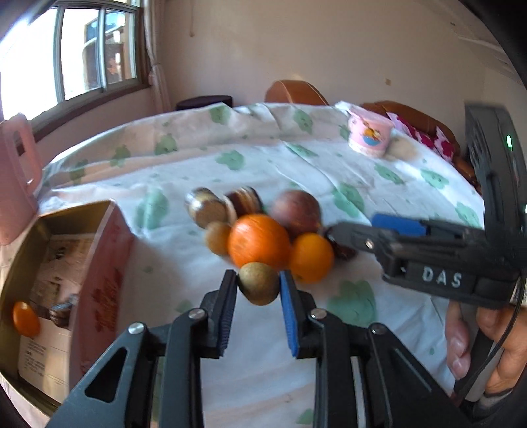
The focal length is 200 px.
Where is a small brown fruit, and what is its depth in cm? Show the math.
Position in the image: (259, 282)
Opposite edges: (258, 262), (258, 305)
Apparent size = 305 - 262 = 43 px
Actual size ≈ 2.5 cm
Distance from the camera = focal length · actual size / apparent size = 200 · 2.5 / 43 = 11.6 cm
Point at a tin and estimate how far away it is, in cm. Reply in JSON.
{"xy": [109, 263], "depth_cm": 12.8}
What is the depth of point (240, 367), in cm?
10.5
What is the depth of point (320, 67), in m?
1.761
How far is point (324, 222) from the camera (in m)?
0.206
